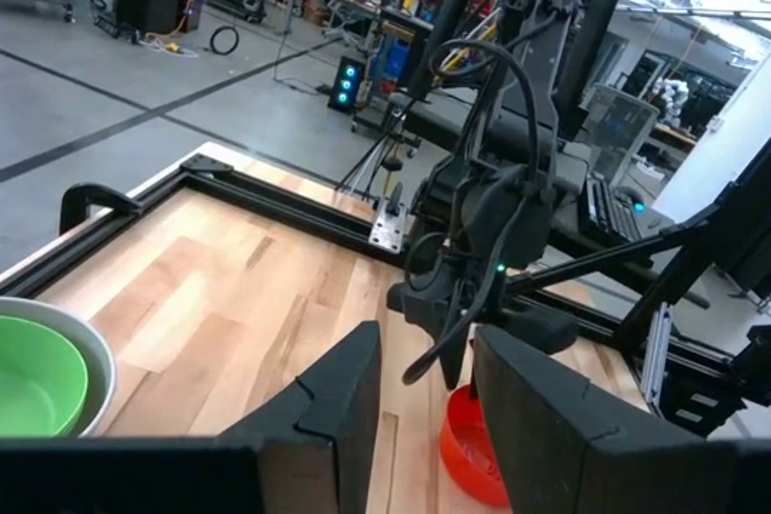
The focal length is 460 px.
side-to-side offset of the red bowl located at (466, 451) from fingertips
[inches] right 2.6 in
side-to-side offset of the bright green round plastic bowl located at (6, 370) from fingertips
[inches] left 11.0 in
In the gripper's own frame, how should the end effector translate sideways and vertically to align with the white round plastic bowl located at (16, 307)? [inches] left 10.7 in and down 3.3 in
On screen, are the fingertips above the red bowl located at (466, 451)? yes
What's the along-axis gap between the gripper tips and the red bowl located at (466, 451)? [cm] 26.5 cm
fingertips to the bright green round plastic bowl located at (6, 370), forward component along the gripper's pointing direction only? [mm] 181 mm
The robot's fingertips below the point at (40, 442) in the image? no
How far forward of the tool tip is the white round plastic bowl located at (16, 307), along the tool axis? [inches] 7.6 in
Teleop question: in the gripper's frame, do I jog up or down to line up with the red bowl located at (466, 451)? down
